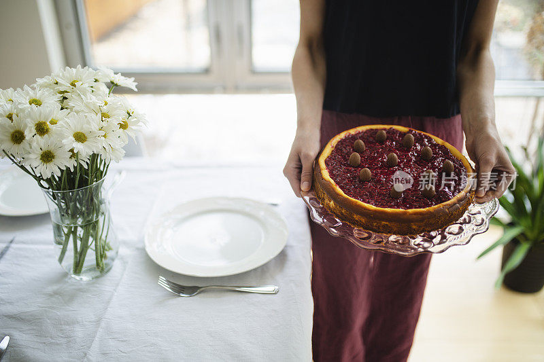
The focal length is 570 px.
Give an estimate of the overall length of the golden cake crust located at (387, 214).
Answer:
25cm
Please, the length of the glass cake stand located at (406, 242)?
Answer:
28cm
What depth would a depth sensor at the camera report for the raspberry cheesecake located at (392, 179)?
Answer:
98cm
